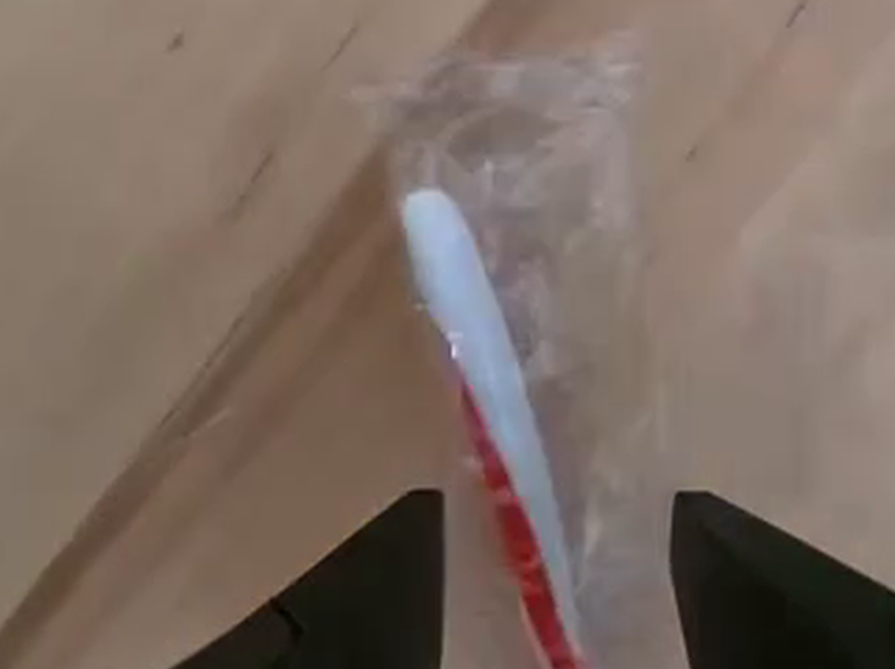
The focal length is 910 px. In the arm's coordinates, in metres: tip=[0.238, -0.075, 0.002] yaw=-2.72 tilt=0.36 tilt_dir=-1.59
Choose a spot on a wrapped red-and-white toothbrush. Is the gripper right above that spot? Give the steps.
Wrapped red-and-white toothbrush: at (489, 402)
Where the gripper would land: (550, 527)
Offset right in the picture: about -0.008 m
Offset up in the picture: about 0.016 m
Picture right, in the arm's axes = (cos(yaw), sin(yaw)) = (cos(-2.72), sin(-2.72)) = (-0.912, -0.409)
Picture up, in the arm's axes = (-sin(yaw), cos(yaw)) = (0.409, -0.912)
Move = offset right * picture right + offset up * picture up = -0.008 * (-0.912, -0.409) + 0.016 * (0.409, -0.912) = (0.014, -0.011) m
Target = tip + move = (0.238, -0.075) + (0.014, -0.011) = (0.252, -0.086) m
Length of the move = sqrt(0.014^2 + (-0.011)^2) = 0.018 m
Lined up (within 0.02 m)? 0.018 < 0.02, so yes
